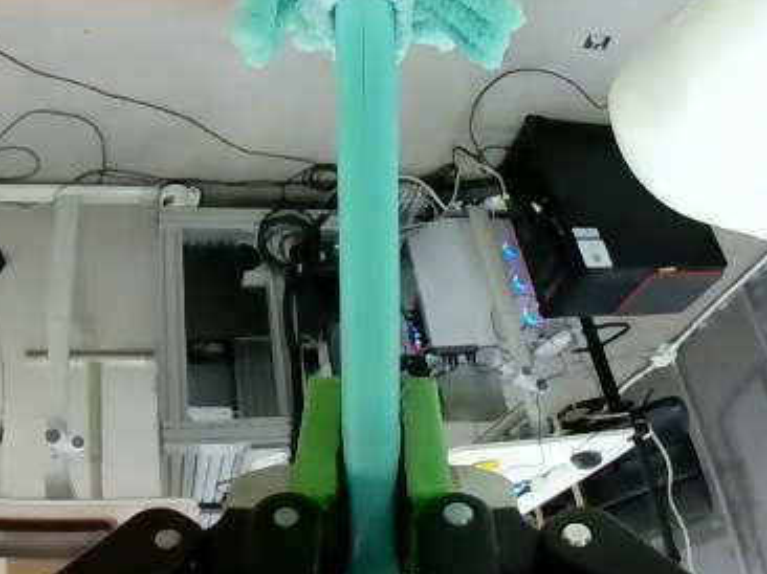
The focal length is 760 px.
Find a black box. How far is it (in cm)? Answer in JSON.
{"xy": [604, 229], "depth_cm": 179.2}
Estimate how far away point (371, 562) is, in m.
0.119
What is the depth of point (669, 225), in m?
1.880
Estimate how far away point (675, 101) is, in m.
0.345
